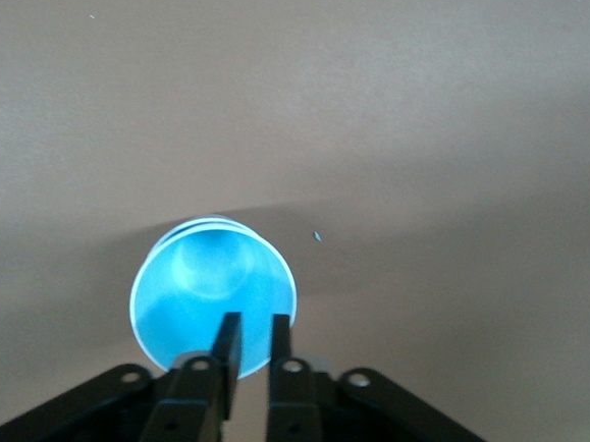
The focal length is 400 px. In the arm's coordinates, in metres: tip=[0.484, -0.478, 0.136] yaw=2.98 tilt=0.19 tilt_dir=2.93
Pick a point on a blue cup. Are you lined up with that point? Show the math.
Blue cup: at (211, 268)
Going straight down, the gripper lands at: (237, 277)
Gap right in the image ≈ -0.017 m
Gap up in the image ≈ 0.006 m
Image right, in the arm's axes = (cos(yaw), sin(yaw)) = (cos(2.98), sin(2.98)) = (-0.987, 0.161)
Image up, in the arm's axes = (-sin(yaw), cos(yaw)) = (-0.161, -0.987)
Move = gap right × image right + gap up × image up = -0.017 × (-0.987, 0.161) + 0.006 × (-0.161, -0.987) = (0.016, -0.009) m
Target = tip + move = (0.484, -0.478) + (0.016, -0.009) = (0.500, -0.487) m
Distance to move = √(0.016² + (-0.009)²) = 0.018 m
Lined up (within 0.02 m)? 0.018 < 0.02, so yes
